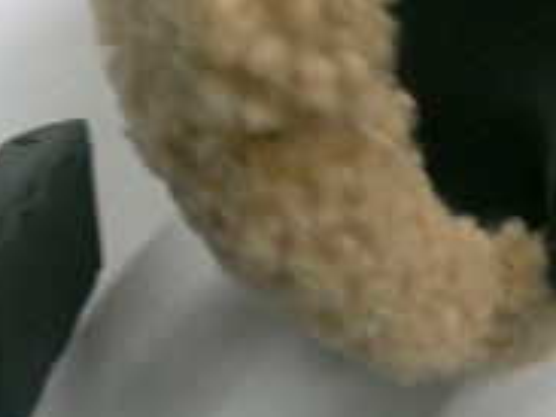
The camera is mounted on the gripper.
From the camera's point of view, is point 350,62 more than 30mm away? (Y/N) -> Y.
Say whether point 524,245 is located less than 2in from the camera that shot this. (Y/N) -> N.
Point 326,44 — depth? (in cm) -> Close to 6.4cm.
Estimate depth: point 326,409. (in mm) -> Roughly 110mm from the viewpoint.
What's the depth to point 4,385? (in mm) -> It's roughly 68mm from the lens.
